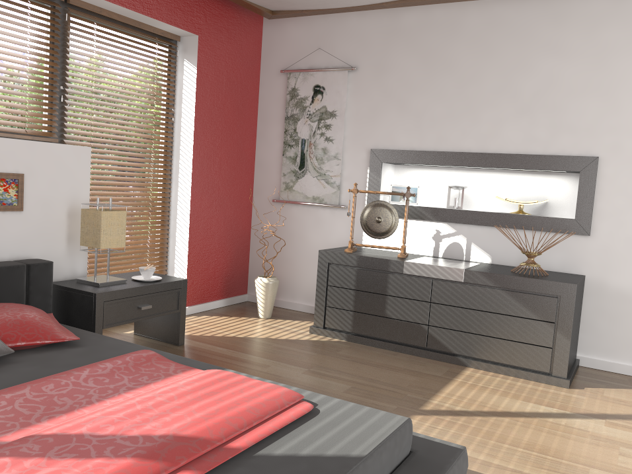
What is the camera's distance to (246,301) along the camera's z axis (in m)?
5.16

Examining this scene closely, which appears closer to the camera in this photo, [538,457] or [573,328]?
[538,457]

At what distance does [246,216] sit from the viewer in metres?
5.08

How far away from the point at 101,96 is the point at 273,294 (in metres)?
1.87

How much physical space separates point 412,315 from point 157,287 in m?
1.63

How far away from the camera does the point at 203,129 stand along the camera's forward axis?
14.7 feet

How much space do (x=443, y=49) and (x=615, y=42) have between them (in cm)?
112

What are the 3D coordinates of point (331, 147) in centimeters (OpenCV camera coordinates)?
(12, -72, 470)

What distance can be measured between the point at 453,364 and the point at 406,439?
184 centimetres

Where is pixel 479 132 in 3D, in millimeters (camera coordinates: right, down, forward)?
(1153, -736, 4131)

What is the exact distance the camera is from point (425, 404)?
117 inches

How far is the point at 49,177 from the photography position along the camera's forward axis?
3273 mm

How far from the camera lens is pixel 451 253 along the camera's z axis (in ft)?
14.0

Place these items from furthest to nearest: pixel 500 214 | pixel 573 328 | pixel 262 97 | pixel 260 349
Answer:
pixel 262 97 > pixel 500 214 > pixel 260 349 > pixel 573 328

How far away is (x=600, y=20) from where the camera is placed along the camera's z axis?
3724 mm

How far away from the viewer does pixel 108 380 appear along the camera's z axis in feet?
6.75

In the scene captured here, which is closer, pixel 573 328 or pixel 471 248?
pixel 573 328

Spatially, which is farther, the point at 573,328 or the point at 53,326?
the point at 573,328

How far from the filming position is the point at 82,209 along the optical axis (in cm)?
332

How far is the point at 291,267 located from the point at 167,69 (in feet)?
6.08

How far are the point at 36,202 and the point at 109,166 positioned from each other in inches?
32.6

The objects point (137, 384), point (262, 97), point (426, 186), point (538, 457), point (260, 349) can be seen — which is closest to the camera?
point (137, 384)

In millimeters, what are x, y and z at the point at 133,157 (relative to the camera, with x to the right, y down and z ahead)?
(-1311, -571, 4221)
